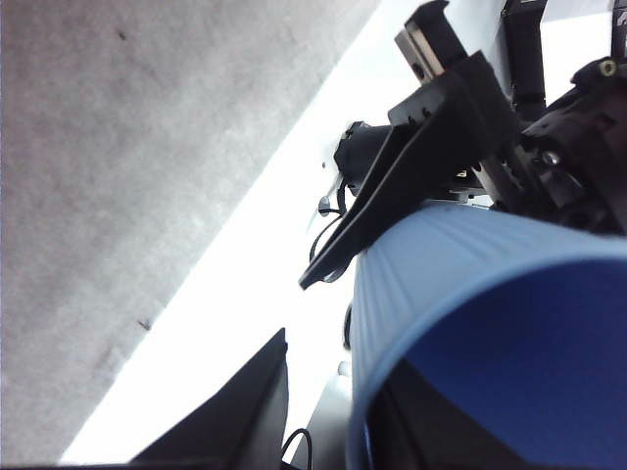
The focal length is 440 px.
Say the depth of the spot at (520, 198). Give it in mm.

Roughly 171 millimetres.

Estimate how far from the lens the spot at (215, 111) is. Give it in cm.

Roughly 29.1 centimetres.

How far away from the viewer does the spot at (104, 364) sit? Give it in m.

Roughly 0.243 metres.

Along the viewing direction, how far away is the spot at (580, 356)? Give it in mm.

Roughly 129 millimetres.

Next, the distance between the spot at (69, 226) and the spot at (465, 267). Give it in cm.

Roughly 20.7 centimetres.

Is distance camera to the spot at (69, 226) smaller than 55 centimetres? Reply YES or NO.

YES.

